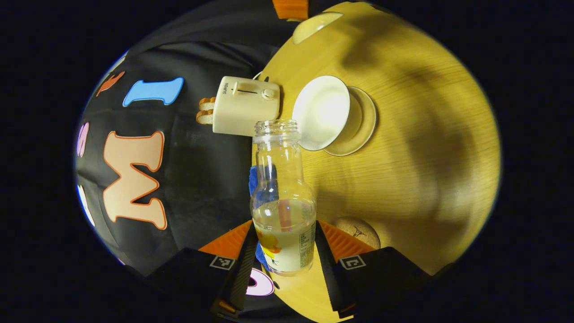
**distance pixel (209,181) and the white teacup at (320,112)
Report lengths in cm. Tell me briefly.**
The actual distance between pixel (209,181) and the white teacup at (320,112) is close to 42.2 cm.

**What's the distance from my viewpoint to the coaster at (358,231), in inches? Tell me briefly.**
From where the picture was taken, the coaster at (358,231) is about 5.0 in away.

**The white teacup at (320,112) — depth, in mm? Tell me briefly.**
The white teacup at (320,112) lies at roughly 142 mm from the camera.

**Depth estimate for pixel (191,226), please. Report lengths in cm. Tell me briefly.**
The range from the camera to pixel (191,226) is 35.6 cm.

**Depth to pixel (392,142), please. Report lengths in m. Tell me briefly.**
Seen from the camera, pixel (392,142) lies at a depth of 0.110 m.

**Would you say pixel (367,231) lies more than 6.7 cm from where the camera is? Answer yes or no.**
Yes.

